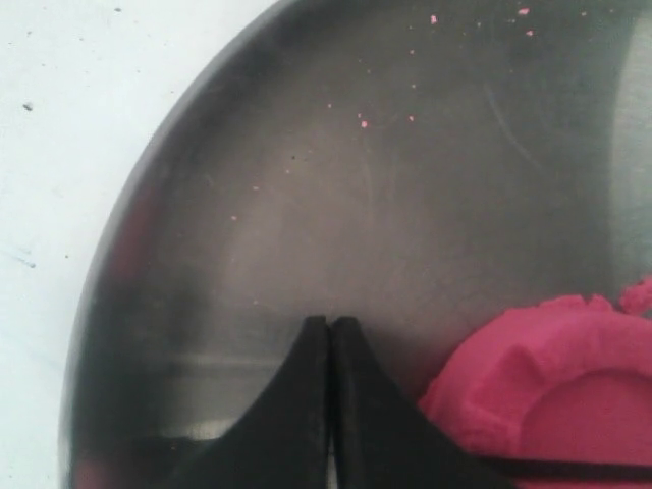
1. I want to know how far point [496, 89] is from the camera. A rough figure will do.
14 cm
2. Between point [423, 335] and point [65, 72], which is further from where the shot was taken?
Point [65, 72]
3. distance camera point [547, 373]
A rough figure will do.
10 cm
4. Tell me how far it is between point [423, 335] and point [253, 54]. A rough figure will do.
9 cm
